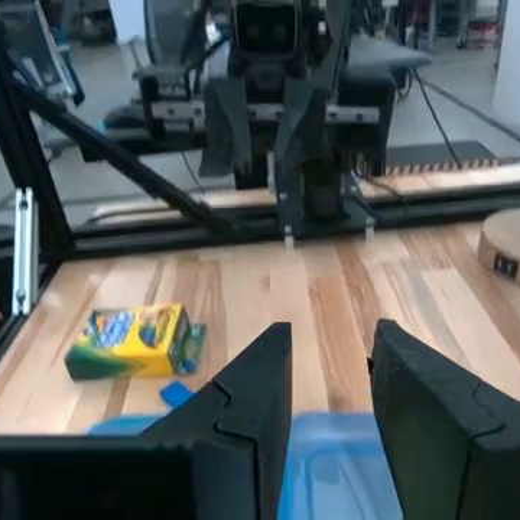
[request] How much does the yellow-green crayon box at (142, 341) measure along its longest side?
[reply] 12.2 cm
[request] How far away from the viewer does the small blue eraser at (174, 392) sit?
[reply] 41.6 cm
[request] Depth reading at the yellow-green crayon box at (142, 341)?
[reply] 43.5 cm
